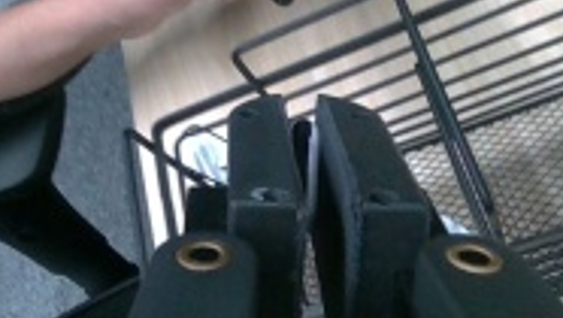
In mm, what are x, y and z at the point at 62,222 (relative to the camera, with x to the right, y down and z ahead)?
(-184, 53, 542)

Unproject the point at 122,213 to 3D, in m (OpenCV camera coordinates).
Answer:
(-0.294, 0.099, 1.202)

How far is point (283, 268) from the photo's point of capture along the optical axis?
3.16 inches

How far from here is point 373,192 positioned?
8.0 centimetres

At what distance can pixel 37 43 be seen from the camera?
35.0 centimetres

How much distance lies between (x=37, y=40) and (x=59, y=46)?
12 millimetres

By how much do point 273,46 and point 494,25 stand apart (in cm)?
12.3

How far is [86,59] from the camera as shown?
37.7cm

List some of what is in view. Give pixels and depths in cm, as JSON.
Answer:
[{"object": "basket", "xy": [561, 177], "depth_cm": 31.0}]

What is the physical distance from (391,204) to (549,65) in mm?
266

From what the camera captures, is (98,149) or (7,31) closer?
(7,31)

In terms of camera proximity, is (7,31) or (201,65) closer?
(7,31)

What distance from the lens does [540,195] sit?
12.23 inches

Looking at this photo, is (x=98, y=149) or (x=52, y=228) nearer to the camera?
(x=52, y=228)

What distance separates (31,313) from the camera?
47.13 inches

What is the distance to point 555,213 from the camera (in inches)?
12.05

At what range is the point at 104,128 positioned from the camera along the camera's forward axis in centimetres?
128.6
